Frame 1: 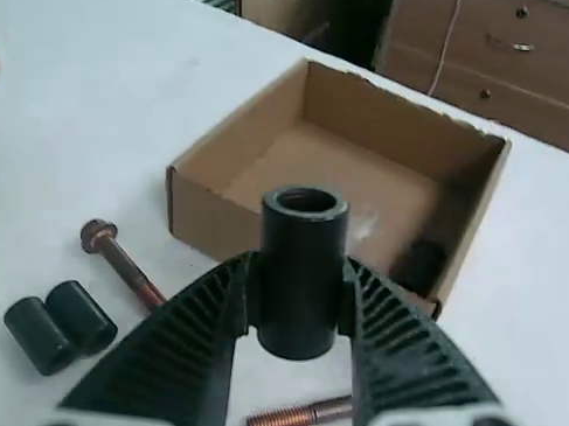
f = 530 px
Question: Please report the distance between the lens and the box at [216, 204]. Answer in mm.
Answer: 275 millimeters

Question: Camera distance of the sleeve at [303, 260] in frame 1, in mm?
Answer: 119 millimeters

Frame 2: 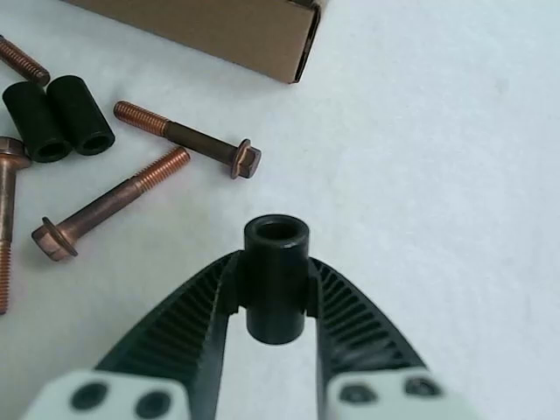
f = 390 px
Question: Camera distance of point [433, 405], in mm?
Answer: 71 millimeters

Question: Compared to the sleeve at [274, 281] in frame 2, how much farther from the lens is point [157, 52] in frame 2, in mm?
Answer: 93 millimeters

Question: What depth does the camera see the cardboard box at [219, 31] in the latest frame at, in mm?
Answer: 191 millimeters

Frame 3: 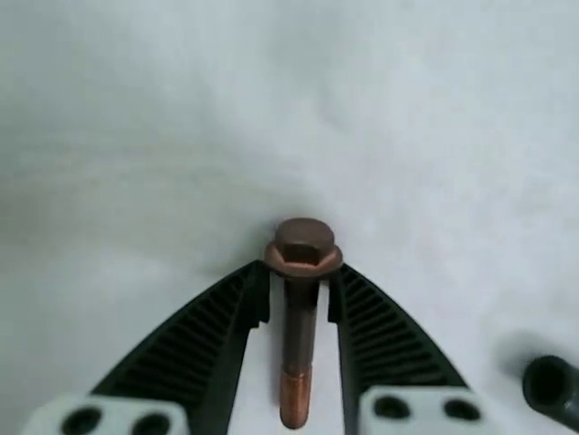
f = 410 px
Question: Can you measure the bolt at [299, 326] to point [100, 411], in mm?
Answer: 63 millimeters

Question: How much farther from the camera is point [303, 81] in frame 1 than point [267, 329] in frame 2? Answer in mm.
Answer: 240 millimeters

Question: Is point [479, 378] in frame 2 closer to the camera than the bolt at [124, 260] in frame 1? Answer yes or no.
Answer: yes

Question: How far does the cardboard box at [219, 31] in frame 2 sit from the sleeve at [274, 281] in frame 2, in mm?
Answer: 132 millimeters

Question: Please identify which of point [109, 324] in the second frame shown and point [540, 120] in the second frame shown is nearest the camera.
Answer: point [109, 324] in the second frame shown

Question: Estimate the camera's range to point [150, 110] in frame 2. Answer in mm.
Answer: 203 millimeters

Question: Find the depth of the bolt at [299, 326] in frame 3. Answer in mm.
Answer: 124 millimeters

